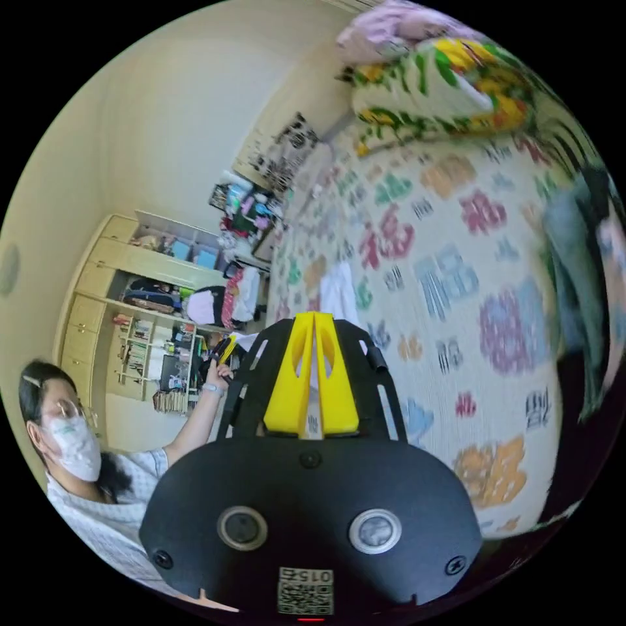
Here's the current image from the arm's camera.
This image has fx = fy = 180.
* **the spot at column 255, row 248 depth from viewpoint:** 1.8 m
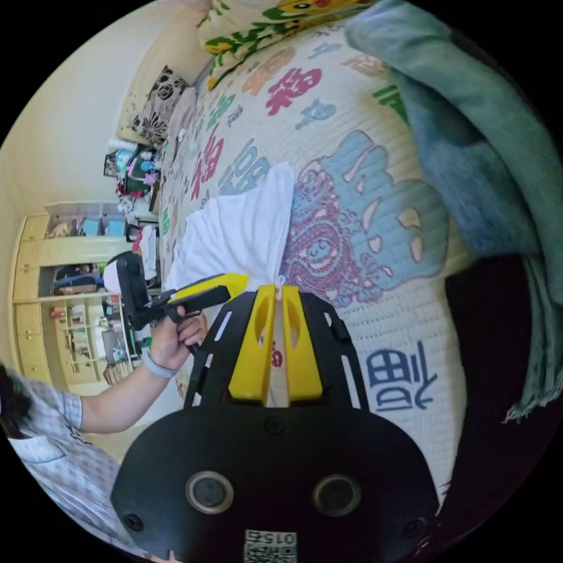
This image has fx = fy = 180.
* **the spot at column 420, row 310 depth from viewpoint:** 0.1 m
